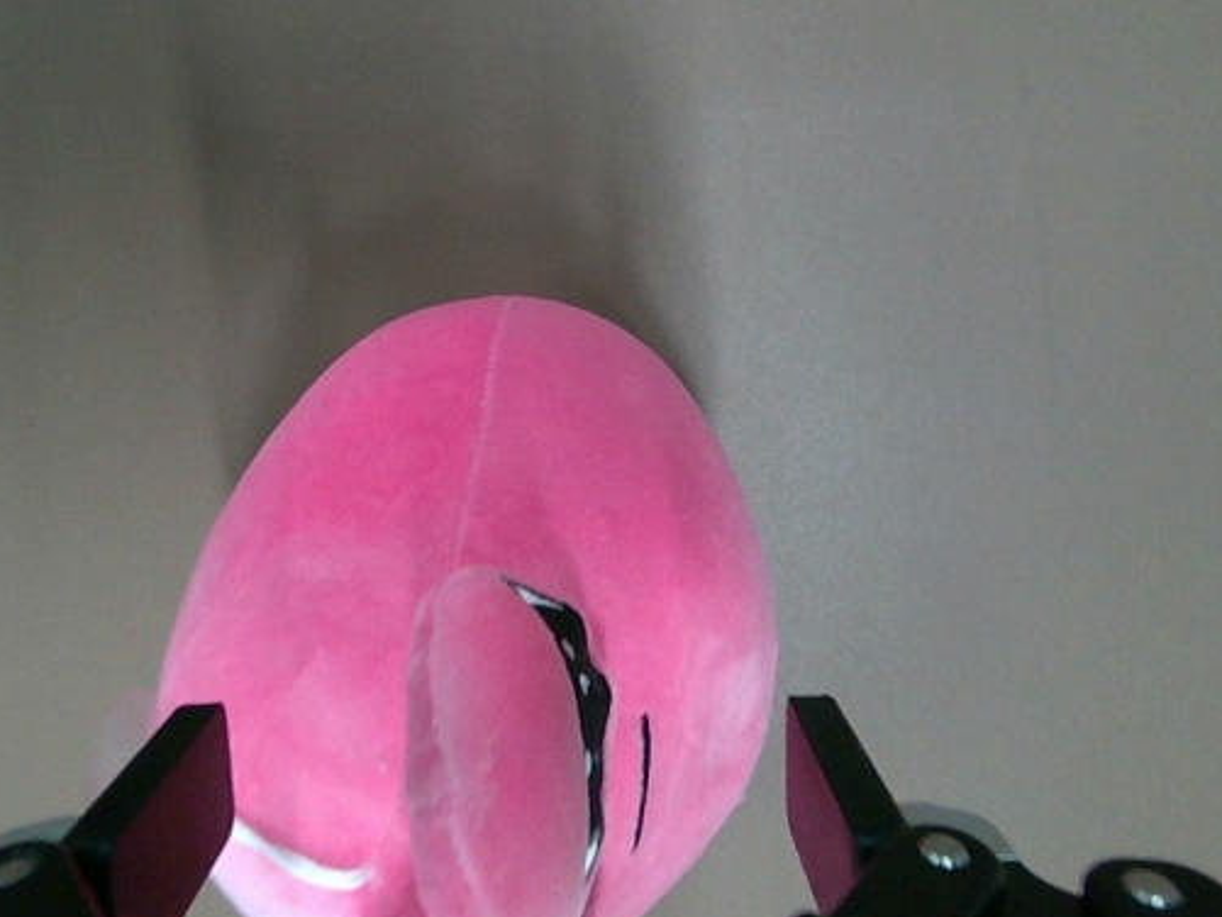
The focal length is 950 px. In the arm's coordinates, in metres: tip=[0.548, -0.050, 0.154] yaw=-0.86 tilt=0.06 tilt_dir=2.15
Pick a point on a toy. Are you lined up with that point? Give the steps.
Toy: pixel (476, 625)
Spot straight below the gripper: (509, 715)
Gap right in the image ~ -0.007 m
Gap up in the image ~ 0.015 m
Image right, in the arm's axes = (cos(yaw), sin(yaw)) = (cos(-0.86), sin(-0.86)) = (0.652, -0.758)
Image up, in the arm's axes = (-sin(yaw), cos(yaw)) = (0.758, 0.652)
Move = gap right * image right + gap up * image up = -0.007 * (0.652, -0.758) + 0.015 * (0.758, 0.652) = (0.007, 0.015) m
New position = tip + move = (0.548, -0.050) + (0.007, 0.015) = (0.555, -0.035) m
Length of the move = sqrt(0.007**2 + 0.015**2) = 0.017 m
Lined up (within 0.02 m)? 0.017 < 0.02, so yes
